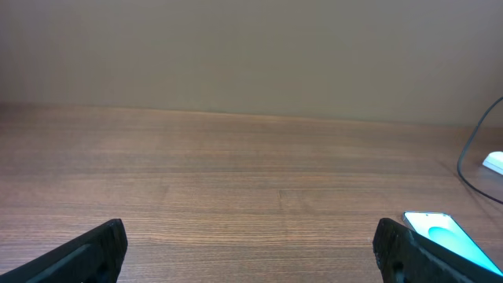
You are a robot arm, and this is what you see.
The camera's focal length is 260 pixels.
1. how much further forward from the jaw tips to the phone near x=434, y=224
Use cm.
Still 19.2 centimetres.
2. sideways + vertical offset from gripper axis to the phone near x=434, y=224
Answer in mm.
Move 251 millimetres right and 183 millimetres down.
